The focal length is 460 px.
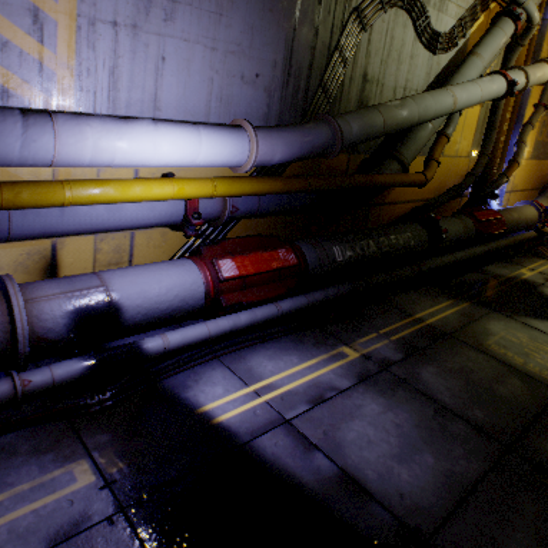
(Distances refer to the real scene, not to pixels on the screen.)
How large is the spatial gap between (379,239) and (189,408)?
4.42 m

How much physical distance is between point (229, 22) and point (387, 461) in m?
5.33

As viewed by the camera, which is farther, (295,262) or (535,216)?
(535,216)

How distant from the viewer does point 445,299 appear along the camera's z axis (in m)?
7.43

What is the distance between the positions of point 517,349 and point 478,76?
5.74 metres

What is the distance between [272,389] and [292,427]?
543 millimetres

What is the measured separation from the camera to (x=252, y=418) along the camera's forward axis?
14.7 feet

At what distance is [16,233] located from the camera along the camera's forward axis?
457cm

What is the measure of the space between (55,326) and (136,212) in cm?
137

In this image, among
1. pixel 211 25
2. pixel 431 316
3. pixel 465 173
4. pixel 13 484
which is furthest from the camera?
pixel 465 173

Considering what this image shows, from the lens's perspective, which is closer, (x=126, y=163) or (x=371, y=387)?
(x=126, y=163)

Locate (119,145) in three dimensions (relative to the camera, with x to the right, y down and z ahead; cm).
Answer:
(-139, -120, 427)

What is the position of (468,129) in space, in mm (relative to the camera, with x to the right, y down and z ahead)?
(4838, -3575, 10464)

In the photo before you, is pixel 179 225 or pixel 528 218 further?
pixel 528 218

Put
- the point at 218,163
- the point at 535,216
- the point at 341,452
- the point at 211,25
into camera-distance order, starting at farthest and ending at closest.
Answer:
the point at 535,216, the point at 211,25, the point at 218,163, the point at 341,452

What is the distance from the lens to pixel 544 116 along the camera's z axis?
13.2m

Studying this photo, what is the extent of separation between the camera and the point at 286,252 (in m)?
6.33

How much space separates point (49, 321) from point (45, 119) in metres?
1.80

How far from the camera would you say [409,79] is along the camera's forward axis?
834 centimetres

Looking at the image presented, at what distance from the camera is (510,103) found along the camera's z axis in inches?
428

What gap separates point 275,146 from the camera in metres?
5.38

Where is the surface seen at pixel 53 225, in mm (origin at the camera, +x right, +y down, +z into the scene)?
(-2091, -508, 4718)

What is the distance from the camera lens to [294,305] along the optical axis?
6.03m
